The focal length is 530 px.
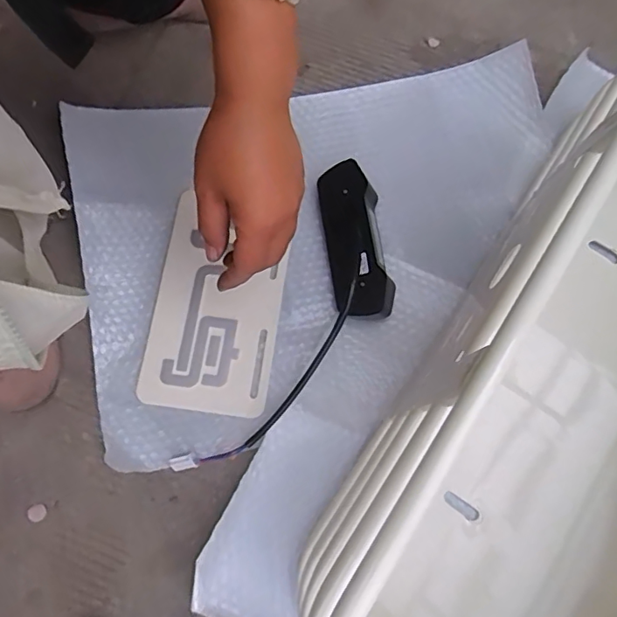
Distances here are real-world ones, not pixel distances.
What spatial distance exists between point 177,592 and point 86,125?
437mm

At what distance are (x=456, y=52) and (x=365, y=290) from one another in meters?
0.337

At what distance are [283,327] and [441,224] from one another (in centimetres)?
19.4

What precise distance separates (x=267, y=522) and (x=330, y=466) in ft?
0.235

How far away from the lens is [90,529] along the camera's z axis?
46.0cm

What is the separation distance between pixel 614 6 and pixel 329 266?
49.2 cm

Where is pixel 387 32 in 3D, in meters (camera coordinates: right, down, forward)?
(0.091, -0.317, 0.608)

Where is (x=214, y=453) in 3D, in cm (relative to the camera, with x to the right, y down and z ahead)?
(-8.4, 13.0, 47.5)

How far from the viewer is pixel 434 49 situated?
24.04 inches

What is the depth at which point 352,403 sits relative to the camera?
486 mm

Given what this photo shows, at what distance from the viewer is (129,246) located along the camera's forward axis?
516mm

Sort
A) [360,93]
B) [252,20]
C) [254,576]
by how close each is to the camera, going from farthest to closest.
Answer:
[360,93], [254,576], [252,20]

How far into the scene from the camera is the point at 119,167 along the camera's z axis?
0.522 meters

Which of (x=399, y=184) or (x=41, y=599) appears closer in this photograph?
(x=41, y=599)

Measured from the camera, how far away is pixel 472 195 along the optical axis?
1.796 feet

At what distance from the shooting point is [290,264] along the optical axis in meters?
0.523

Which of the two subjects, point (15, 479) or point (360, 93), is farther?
point (360, 93)

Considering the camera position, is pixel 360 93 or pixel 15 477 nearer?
pixel 15 477

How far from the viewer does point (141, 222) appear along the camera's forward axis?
523 millimetres

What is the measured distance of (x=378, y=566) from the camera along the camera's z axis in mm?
246

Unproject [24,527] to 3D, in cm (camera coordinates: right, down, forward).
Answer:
(-24.6, 19.0, 45.9)

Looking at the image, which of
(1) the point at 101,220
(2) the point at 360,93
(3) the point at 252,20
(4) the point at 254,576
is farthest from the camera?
(2) the point at 360,93

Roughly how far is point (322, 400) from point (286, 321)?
0.084 metres
